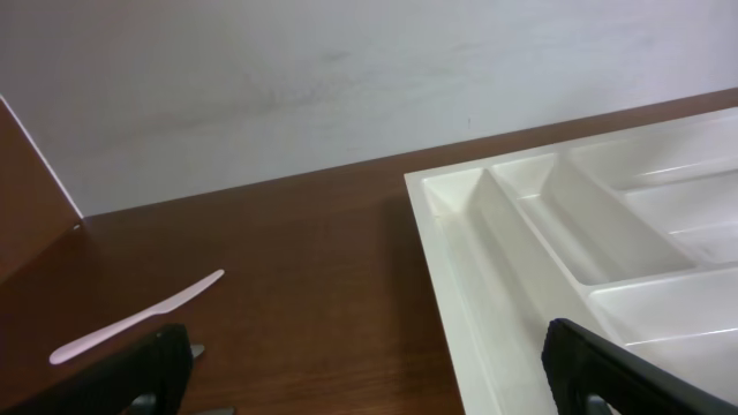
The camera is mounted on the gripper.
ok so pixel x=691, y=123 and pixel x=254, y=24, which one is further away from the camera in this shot pixel x=254, y=24
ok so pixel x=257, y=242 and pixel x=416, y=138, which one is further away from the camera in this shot pixel x=416, y=138
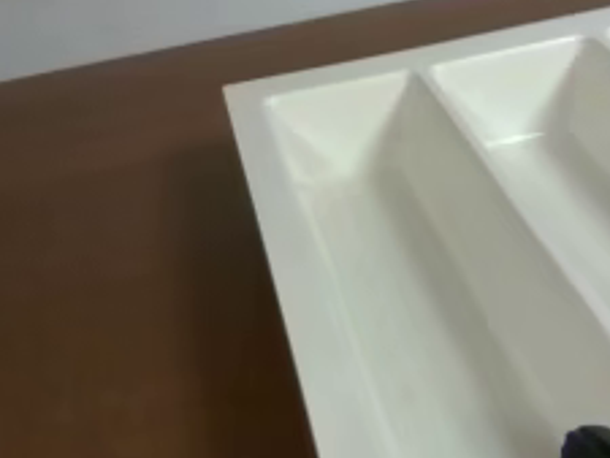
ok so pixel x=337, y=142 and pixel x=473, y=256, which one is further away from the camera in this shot pixel x=337, y=142
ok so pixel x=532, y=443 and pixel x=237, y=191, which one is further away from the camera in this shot pixel x=237, y=191
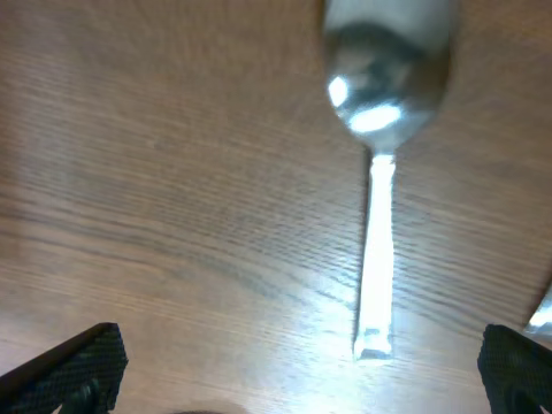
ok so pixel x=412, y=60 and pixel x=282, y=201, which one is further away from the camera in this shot pixel x=282, y=201
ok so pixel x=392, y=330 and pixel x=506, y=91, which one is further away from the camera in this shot pixel x=392, y=330
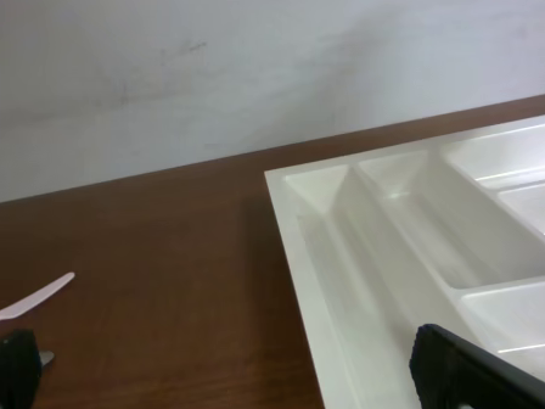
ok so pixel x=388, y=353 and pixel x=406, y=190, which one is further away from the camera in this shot pixel x=406, y=190
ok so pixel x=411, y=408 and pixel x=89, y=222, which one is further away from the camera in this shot pixel x=89, y=222
